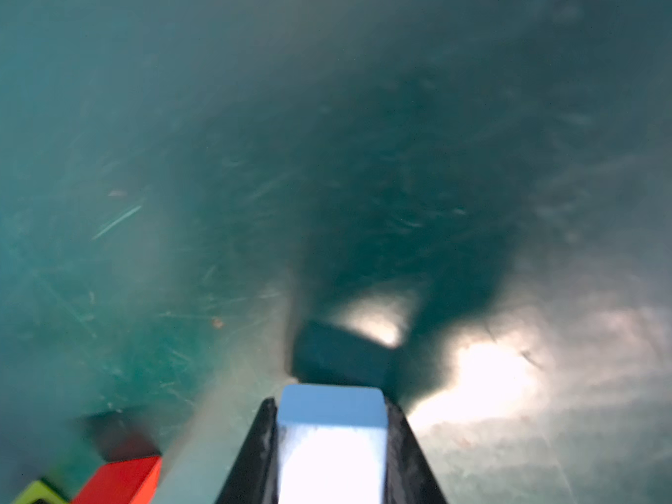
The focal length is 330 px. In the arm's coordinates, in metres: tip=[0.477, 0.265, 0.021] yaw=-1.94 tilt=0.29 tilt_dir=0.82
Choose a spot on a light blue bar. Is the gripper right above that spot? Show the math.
Light blue bar: pixel (333, 404)
Where the gripper would land: (331, 439)
Gap right in the picture ≈ 0.001 m
Gap up in the picture ≈ 0.015 m
Picture right, in the arm's axes = (cos(yaw), sin(yaw)) = (cos(-1.94), sin(-1.94)) = (-0.361, -0.933)
Picture up, in the arm's axes = (-sin(yaw), cos(yaw)) = (0.933, -0.361)
Move = gap right * picture right + gap up * picture up = 0.001 * (-0.361, -0.933) + 0.015 * (0.933, -0.361) = (0.014, -0.006) m
Goal = tip + move = (0.477, 0.265) + (0.014, -0.006) = (0.491, 0.259) m
Distance to move = sqrt(0.014^2 + (-0.006)^2) = 0.015 m
Lined up (within 0.02 m)? 0.015 < 0.02, so yes
